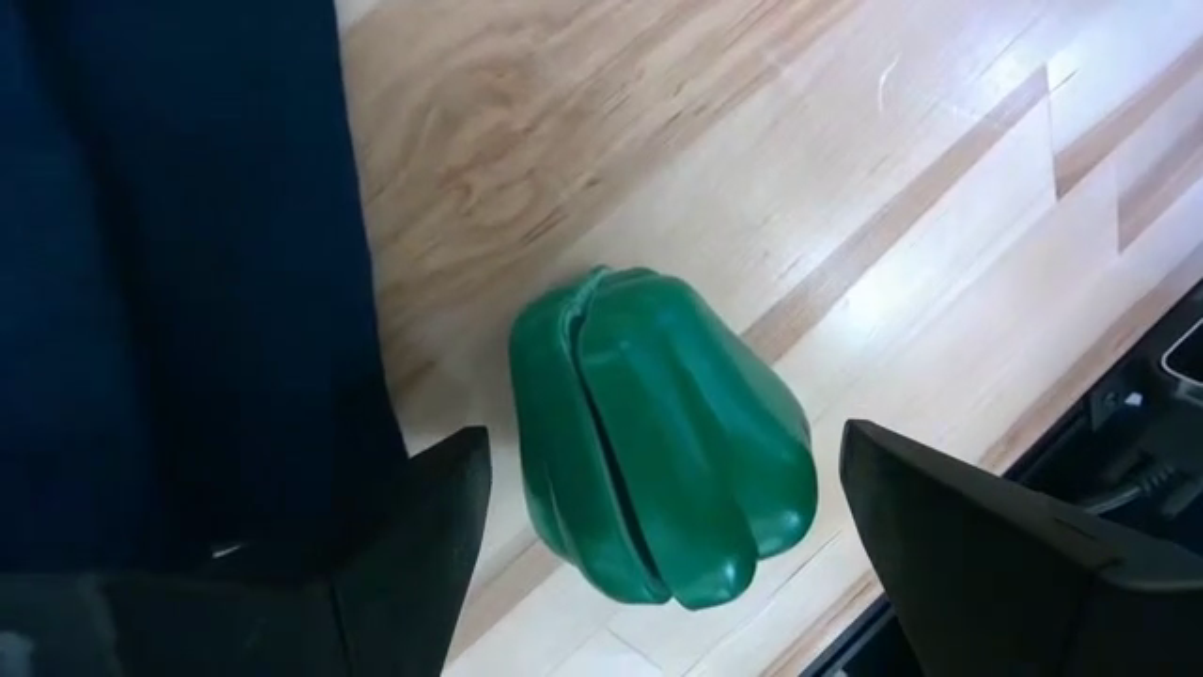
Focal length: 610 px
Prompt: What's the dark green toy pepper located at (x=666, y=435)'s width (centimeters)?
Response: Around 5.2 centimeters across.

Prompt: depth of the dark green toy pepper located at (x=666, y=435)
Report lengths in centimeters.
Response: Around 8.6 centimeters.

